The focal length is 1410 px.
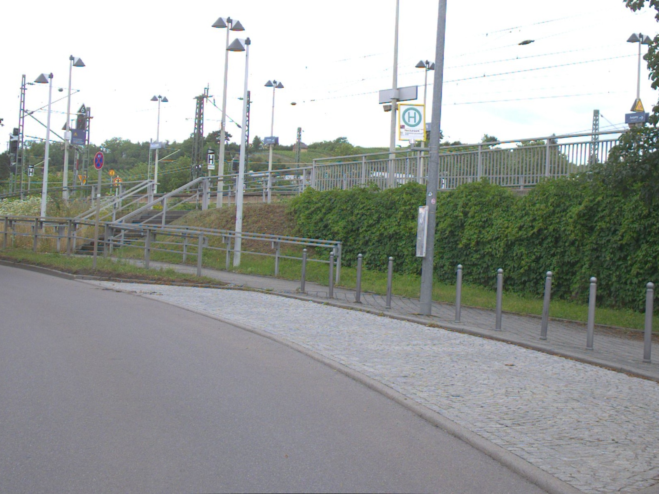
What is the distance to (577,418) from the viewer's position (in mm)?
11273

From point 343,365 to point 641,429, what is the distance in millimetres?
4794

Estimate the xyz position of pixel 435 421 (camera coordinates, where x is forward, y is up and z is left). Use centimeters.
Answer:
(1088, -133, -81)

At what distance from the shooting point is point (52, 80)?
156ft

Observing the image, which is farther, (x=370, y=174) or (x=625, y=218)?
(x=370, y=174)

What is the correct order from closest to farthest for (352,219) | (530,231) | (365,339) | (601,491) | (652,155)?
(601,491)
(365,339)
(652,155)
(530,231)
(352,219)

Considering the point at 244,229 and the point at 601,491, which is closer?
the point at 601,491

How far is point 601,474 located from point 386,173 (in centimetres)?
2958

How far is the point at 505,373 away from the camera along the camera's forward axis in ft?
47.5

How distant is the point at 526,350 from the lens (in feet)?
57.1

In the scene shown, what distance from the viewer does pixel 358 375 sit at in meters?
14.1

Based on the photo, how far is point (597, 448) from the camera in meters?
9.59

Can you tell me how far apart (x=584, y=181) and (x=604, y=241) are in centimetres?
168

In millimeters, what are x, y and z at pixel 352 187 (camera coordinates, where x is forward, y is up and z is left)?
(39086, 1650, -643)

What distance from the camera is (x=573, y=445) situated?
32.1ft

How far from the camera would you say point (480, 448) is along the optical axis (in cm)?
967

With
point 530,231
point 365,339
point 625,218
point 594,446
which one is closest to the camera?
point 594,446

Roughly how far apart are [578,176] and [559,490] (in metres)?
24.3

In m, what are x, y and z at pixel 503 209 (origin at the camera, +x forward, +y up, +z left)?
(33.32, 0.89, -4.09)

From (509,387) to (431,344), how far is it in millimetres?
4390

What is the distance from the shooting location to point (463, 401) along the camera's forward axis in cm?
1219

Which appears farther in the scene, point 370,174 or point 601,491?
point 370,174

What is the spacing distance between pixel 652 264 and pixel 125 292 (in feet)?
35.6
